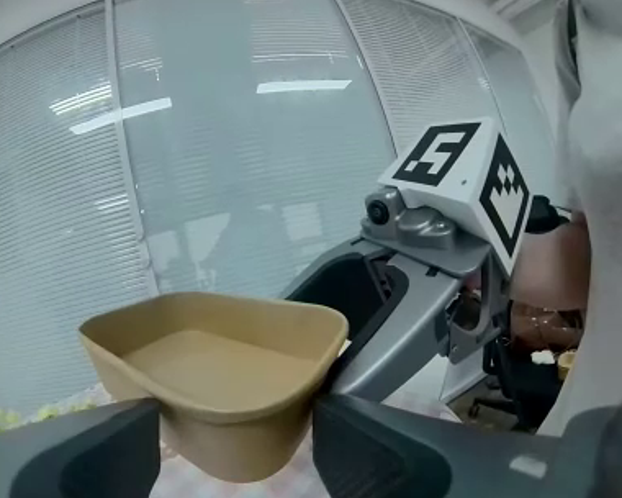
What depth does the camera see the container @ [218, 366] at? Use centimeters.
12.8 centimetres.
Range to point [326, 200]? Use centimeters.
99.5 centimetres.
Need depth of point [121, 425] from the camera. Use centimeters.
4.6 centimetres.
how far is the container @ [218, 366] from point [367, 130] in real life
Use centimeters.
115.5 centimetres.
